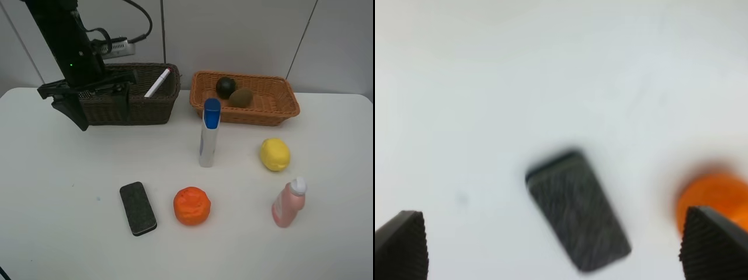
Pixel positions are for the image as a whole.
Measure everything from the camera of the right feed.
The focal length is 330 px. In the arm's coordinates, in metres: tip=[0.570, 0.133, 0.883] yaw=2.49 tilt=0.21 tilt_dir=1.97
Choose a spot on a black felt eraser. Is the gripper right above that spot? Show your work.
Black felt eraser: pixel (579, 210)
Spot straight below the gripper: (510, 72)
Gap right in the picture ≈ 0.052 m
Gap up in the picture ≈ -0.116 m
Picture right, in the arm's axes = (cos(yaw), sin(yaw)) = (cos(2.49), sin(2.49)) = (-0.795, 0.606)
Picture up, in the arm's axes = (-sin(yaw), cos(yaw)) = (-0.606, -0.795)
Move = gap right × picture right + gap up × picture up = 0.052 × (-0.795, 0.606) + (-0.116) × (-0.606, -0.795) = (0.029, 0.124) m
Target = tip + move = (0.570, 0.133) + (0.029, 0.124) = (0.599, 0.257) m
Length of the move = √(0.029² + 0.124²) = 0.127 m
Lined up (within 0.02 m)? 0.127 ≥ 0.02, so no
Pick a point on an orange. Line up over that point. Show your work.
Orange: pixel (716, 196)
Spot straight below the gripper: (510, 72)
Gap right in the picture ≈ 0.165 m
Gap up in the picture ≈ -0.107 m
Picture right, in the arm's axes = (cos(yaw), sin(yaw)) = (cos(2.49), sin(2.49)) = (-0.795, 0.606)
Picture up, in the arm's axes = (-sin(yaw), cos(yaw)) = (-0.606, -0.795)
Move = gap right × picture right + gap up × picture up = 0.165 × (-0.795, 0.606) + (-0.107) × (-0.606, -0.795) = (-0.066, 0.185) m
Target = tip + move = (0.570, 0.133) + (-0.066, 0.185) = (0.504, 0.318) m
Length of the move = √((-0.066)² + 0.185²) = 0.196 m
Lined up before moving (within 0.02 m)? 0.196 ≥ 0.02, so no
